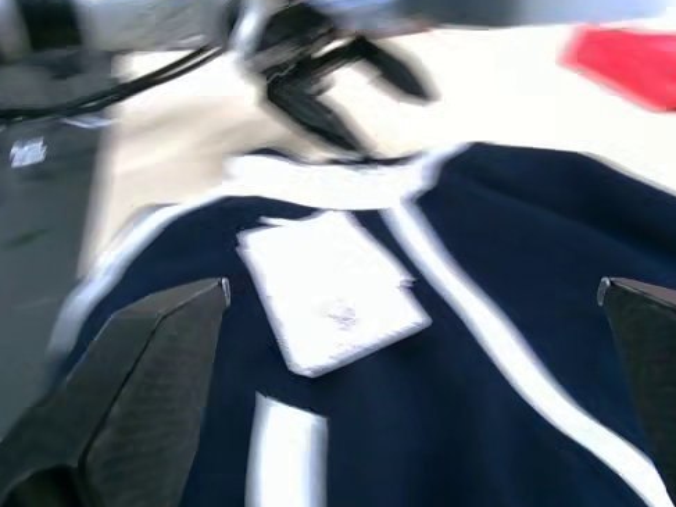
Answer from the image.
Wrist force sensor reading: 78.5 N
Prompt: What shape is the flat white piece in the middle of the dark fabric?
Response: It is roughly square, with slightly uneven edges.

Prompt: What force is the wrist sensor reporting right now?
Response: 78.5 N

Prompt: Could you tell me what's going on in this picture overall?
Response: A piece of navy fabric with white bands lies on a pale surface, with a flat white piece on top of it. Dark gripper fingers show at the left and right edges, and another black robotic tool is near the top along with some black cables. The view is rather blurry, and something red sits in the top right corner.

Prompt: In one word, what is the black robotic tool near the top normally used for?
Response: Grasping

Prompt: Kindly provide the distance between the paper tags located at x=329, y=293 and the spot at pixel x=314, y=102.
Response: roughly 150 mm

